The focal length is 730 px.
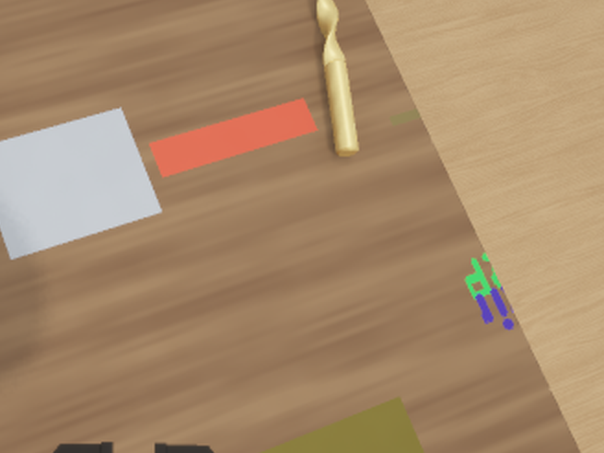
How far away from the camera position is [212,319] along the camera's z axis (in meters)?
0.231

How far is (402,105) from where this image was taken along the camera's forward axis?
0.282m

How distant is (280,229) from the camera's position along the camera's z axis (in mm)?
250

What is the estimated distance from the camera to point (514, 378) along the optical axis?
0.263 metres

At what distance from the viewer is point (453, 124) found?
1357mm

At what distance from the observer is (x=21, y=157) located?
22.4 cm

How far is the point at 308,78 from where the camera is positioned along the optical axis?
272 millimetres

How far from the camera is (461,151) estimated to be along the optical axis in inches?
52.94

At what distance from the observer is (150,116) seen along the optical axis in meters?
0.245
